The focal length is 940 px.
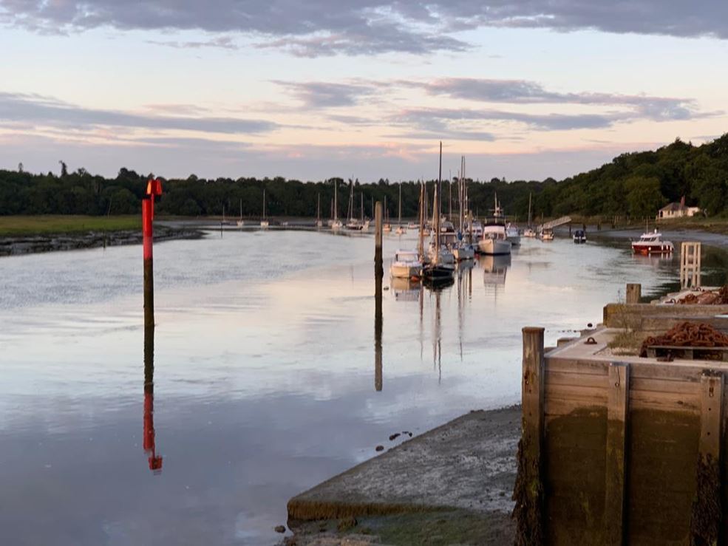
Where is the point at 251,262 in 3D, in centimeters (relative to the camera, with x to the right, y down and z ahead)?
(-928, -85, 7800)

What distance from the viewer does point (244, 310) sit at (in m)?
40.0

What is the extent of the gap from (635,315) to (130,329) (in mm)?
22677

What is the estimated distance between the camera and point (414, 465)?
1482cm

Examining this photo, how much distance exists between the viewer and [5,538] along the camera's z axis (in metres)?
12.9

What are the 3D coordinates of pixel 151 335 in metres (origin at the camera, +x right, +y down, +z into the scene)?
(-6.93, 2.03, 30.86)

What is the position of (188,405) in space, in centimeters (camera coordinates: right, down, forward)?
(-387, 292, 2084)

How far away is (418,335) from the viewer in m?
32.8

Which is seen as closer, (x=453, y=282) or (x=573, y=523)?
(x=573, y=523)

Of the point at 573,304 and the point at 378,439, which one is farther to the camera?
the point at 573,304

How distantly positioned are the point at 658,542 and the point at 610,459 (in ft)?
3.39

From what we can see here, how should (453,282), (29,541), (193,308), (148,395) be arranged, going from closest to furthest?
1. (29,541)
2. (148,395)
3. (193,308)
4. (453,282)

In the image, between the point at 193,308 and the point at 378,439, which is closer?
the point at 378,439

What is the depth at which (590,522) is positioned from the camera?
424 inches

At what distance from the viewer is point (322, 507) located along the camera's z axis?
13.1 m

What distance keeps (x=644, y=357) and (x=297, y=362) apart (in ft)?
53.1

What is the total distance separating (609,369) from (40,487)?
9382mm

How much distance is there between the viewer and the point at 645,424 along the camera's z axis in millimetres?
10305

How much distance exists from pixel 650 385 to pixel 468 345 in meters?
19.8

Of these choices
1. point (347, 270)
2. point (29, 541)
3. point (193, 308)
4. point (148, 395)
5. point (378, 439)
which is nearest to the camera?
point (29, 541)

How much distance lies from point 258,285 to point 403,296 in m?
10.00

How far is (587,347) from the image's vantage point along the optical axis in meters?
12.6

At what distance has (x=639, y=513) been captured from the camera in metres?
10.5
